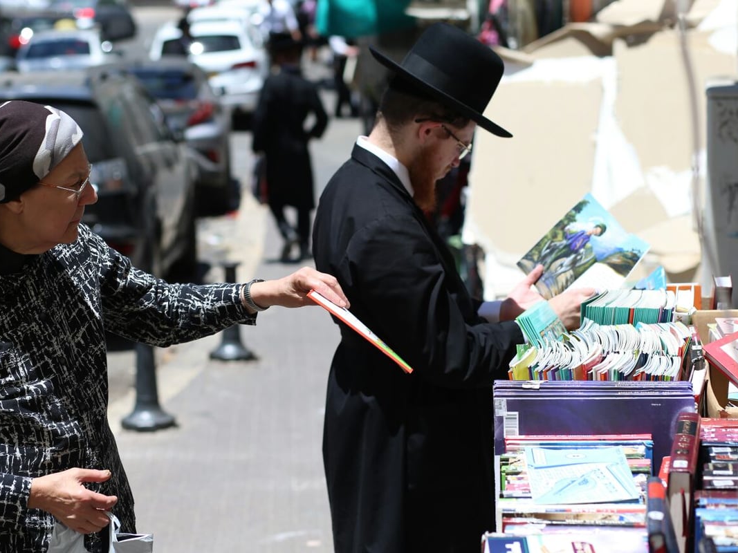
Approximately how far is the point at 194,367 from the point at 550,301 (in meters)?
5.20

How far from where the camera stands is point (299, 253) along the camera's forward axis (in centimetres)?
1128

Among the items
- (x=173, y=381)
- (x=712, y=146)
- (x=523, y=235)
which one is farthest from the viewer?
(x=173, y=381)

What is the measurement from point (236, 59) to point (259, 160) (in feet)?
35.9

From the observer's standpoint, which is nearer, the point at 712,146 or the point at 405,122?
the point at 405,122

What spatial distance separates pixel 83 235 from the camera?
9.07 ft

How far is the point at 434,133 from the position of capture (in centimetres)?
303

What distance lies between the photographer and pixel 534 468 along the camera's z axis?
247cm

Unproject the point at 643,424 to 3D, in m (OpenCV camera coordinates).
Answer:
(0.62, 0.33, 2.58)

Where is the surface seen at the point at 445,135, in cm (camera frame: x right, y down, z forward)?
(20, -37, 303)

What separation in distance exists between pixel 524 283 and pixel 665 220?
259cm

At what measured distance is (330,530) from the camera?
5314 mm

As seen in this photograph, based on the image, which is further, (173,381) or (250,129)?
(250,129)

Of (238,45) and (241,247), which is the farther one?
(238,45)

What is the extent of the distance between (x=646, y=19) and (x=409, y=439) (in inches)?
167

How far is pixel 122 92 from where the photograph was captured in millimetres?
9017

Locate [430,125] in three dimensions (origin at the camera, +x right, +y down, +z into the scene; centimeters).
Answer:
(16, -40, 301)

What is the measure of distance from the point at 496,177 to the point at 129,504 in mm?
3894

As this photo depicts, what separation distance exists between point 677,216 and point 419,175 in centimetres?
295

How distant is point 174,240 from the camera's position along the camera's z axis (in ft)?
31.7

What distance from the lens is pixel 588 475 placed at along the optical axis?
2.42m

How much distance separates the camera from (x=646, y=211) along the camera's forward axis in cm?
580

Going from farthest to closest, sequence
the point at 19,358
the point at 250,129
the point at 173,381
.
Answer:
the point at 250,129 → the point at 173,381 → the point at 19,358
